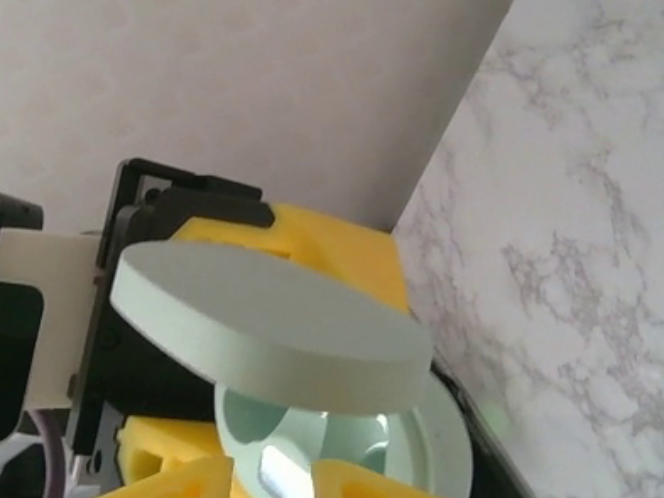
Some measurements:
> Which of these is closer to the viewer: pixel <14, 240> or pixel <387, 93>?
Going with pixel <14, 240>.
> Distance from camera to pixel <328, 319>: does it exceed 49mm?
yes
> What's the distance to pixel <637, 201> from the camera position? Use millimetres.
465mm from the camera.
